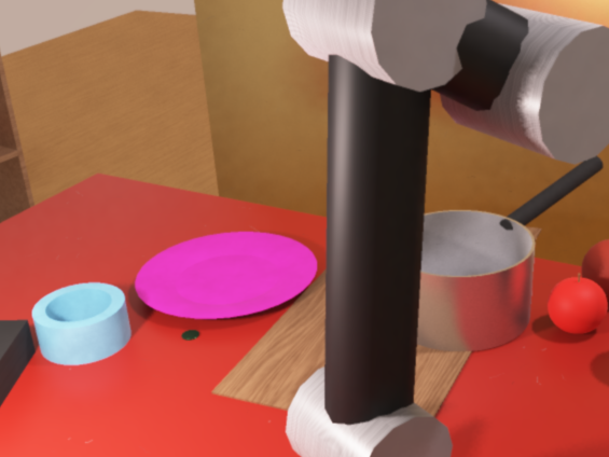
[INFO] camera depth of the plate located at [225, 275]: 124 centimetres
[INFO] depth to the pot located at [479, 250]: 117 centimetres
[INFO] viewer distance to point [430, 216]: 115 centimetres
